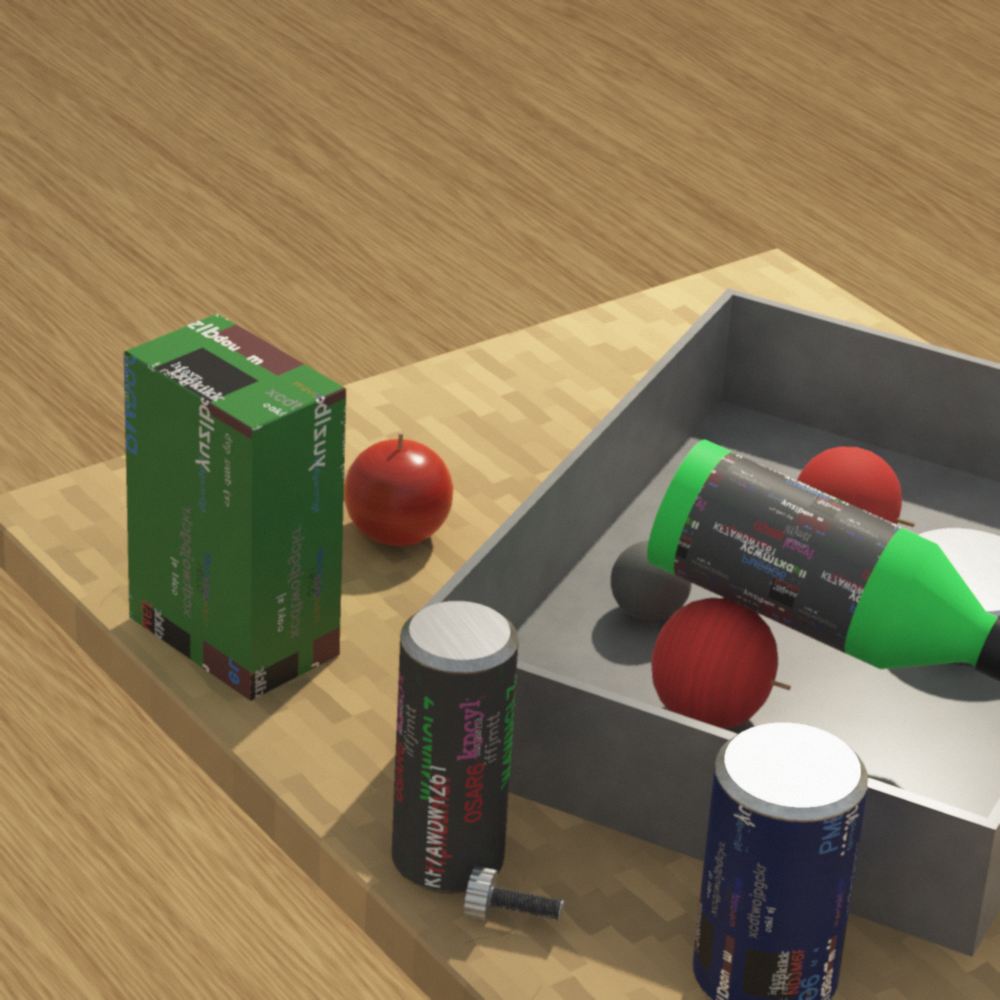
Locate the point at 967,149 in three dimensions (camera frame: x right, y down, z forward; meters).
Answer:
(0.593, -0.445, 3.761)

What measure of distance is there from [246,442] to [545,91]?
8.163 feet

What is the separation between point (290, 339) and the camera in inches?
128.66

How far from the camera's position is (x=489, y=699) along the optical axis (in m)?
1.316

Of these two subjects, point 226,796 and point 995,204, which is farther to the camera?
point 995,204

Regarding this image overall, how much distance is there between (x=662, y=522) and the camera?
145.0 cm

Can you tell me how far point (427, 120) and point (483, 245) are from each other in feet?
1.110

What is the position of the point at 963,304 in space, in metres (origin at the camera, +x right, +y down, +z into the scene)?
(0.534, -0.225, 3.414)

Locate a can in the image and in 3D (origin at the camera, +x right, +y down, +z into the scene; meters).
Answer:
(779, 865), at (0.119, 0.156, 1.261)

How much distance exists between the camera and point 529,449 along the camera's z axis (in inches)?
67.31

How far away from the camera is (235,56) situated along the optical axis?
388.6 centimetres

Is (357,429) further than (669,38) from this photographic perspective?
No

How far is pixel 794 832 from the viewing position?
125.1 cm

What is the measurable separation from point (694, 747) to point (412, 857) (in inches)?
5.52

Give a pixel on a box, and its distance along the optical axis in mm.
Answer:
[234,503], 1439 mm

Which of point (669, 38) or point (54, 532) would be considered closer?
point (54, 532)

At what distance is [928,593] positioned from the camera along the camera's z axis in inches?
55.81

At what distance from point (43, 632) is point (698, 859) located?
4.829 ft

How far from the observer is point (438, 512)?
1596mm
